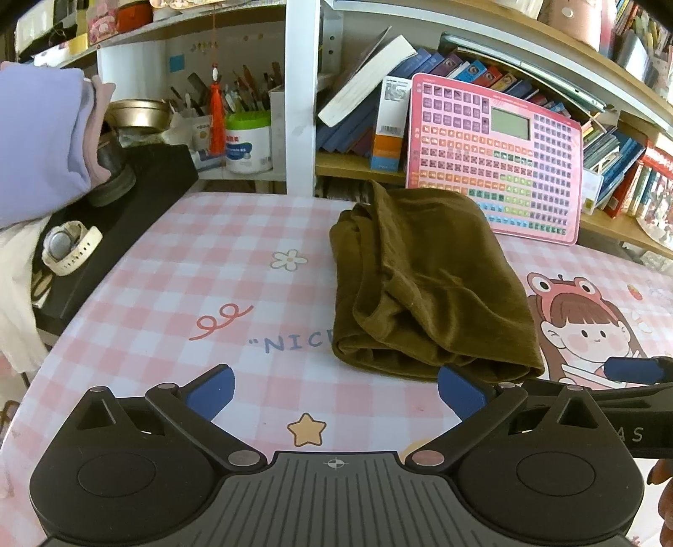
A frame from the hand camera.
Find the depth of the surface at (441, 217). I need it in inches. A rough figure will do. 12 inches.
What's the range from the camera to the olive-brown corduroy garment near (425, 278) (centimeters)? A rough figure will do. 25 centimeters.
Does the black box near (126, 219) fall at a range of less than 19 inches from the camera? Yes.
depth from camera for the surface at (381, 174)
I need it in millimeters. 434 millimeters.
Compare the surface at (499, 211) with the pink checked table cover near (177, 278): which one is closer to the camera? The pink checked table cover near (177, 278).
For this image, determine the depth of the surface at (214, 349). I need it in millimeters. 241 millimeters.
